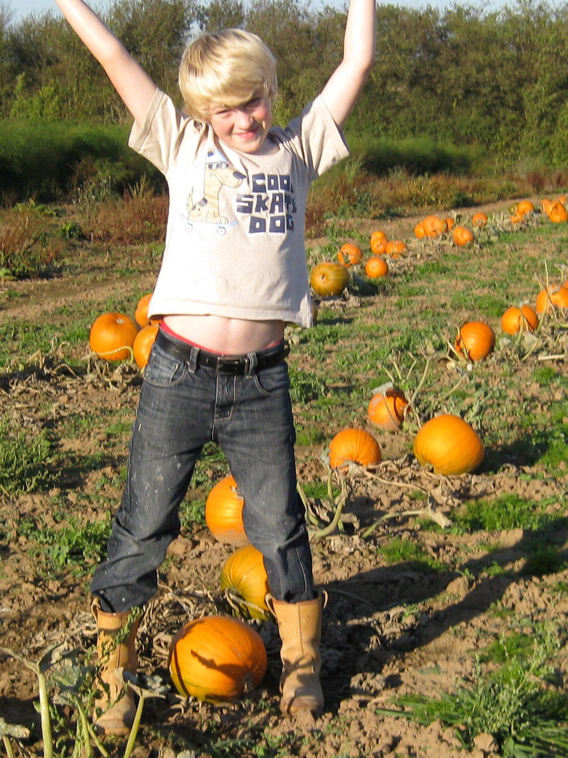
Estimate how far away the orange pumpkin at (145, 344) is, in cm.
666.8
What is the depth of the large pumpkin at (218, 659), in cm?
292.0
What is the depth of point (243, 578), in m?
3.402
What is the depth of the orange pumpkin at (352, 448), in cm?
488.7
